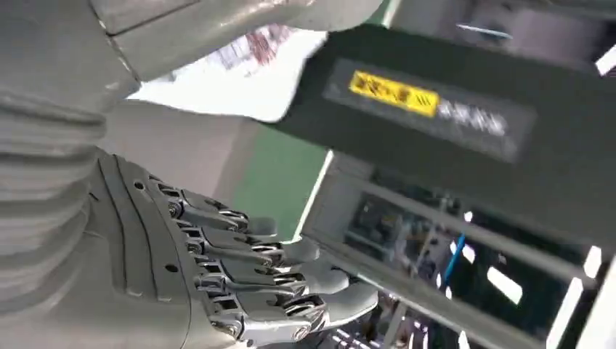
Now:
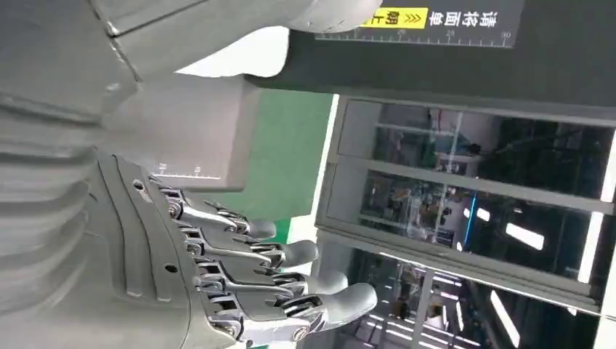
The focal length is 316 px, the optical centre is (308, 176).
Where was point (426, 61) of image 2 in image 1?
[427, 151]
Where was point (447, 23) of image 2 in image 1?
[456, 120]
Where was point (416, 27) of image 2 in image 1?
[425, 113]
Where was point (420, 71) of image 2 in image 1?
[420, 160]
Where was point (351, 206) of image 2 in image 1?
[339, 221]
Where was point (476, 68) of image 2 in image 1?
[474, 172]
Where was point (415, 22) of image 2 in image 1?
[424, 106]
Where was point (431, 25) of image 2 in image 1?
[440, 116]
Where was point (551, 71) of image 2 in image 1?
[545, 197]
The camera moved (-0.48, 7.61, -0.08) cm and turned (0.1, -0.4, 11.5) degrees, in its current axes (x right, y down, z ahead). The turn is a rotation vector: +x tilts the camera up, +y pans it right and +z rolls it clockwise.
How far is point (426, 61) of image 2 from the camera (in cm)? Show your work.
In image 1: (427, 151)
Lens distortion: small
Corrected for the turn = (427, 151) rotated by (-0.1, 0.4, -11.5) degrees = (422, 128)
Parallax in y = 128 - 61 = 67 px
Pixels from centre = 128 - 176 = -48 px
Depth = (focal length * move down - pixels from centre * move ahead) / parallax = (316 * 7.61 - (-48) * (-0.08)) / 67 = (2404.76 - 3.84) / 67 = 2400.92 / 67 = 35.8 cm
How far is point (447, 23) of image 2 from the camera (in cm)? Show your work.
In image 1: (456, 120)
Lens distortion: small
Corrected for the turn = (456, 120) rotated by (-0.1, 0.4, -11.5) degrees = (444, 92)
Parallax in y = 92 - 23 = 69 px
Pixels from centre = 92 - 176 = -84 px
Depth = (focal length * move down - pixels from centre * move ahead) / parallax = (316 * 7.61 - (-84) * (-0.08)) / 69 = (2404.76 - 6.72) / 69 = 2398.04 / 69 = 34.8 cm
